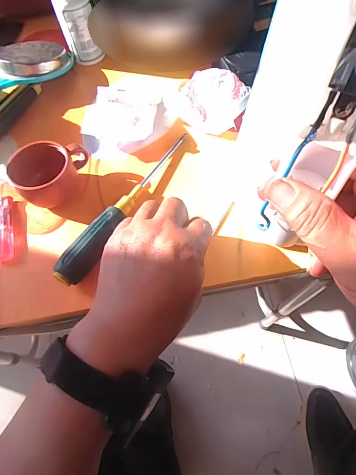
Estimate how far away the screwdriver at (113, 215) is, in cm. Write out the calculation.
Edge pixels: (186, 135), (56, 279)
Real size parallel to the image plane ~ 21.1 cm
Size in the image = sqrt((186 - 56)**2 + (279 - 135)**2) = 194 px
Focal length ~ 300 px
Distance from the camera = focal length * real size / size in the image = 300 * 21.1 / 194 = 32.6 cm
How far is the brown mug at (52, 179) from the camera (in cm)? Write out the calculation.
Edge pixels: (7, 163), (87, 162)
Real size parallel to the image plane ~ 8.9 cm
Size in the image = sqrt((87 - 7)**2 + (163 - 162)**2) = 80 px
Distance from the camera = focal length * real size / size in the image = 300 * 8.9 / 80 = 33.4 cm
